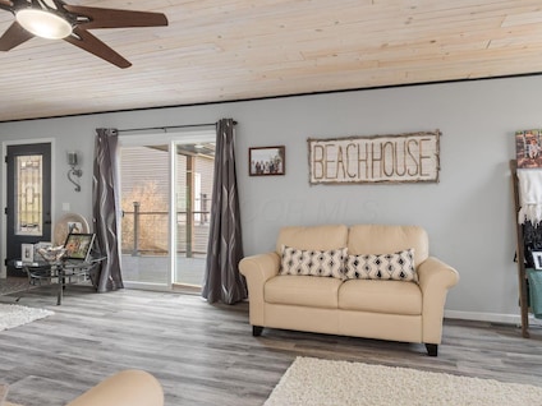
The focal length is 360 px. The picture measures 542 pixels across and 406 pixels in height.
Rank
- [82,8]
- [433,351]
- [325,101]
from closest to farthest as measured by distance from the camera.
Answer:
1. [82,8]
2. [433,351]
3. [325,101]

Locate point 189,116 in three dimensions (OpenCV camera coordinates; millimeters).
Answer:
(-1041, -1125, 4776)

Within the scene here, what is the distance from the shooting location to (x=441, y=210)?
3656 mm

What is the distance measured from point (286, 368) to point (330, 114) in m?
2.75

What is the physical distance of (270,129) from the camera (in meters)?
4.36

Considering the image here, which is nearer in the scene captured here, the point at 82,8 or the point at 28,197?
the point at 82,8

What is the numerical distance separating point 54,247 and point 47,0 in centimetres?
411

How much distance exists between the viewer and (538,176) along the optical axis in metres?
3.15

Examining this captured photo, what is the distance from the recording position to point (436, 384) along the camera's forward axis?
220cm

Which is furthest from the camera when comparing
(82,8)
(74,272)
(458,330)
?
(74,272)

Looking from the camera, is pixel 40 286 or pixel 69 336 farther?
pixel 40 286

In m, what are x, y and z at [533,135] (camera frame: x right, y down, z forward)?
(2.59, -0.66, 3.33)

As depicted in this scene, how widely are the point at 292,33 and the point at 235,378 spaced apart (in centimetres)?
251

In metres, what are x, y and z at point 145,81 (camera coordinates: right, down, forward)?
(-1.30, -1.27, 3.85)

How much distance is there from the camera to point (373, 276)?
10.3ft

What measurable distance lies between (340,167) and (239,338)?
2110 millimetres

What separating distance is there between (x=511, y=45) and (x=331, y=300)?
2559 millimetres

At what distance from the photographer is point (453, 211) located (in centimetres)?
362

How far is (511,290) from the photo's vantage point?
3.41m

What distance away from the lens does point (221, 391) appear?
2259mm

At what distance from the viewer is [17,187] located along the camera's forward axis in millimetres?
5872

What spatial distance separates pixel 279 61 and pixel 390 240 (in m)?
1.98
